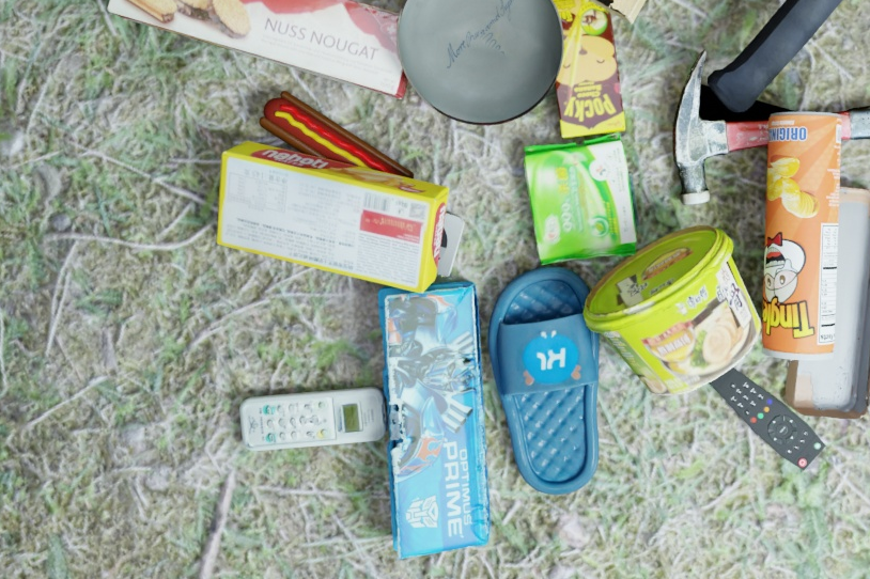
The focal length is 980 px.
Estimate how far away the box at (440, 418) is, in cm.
89.5
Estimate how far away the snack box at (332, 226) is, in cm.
88.0
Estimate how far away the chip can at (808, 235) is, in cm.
85.9
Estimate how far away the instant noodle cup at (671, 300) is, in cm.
86.2
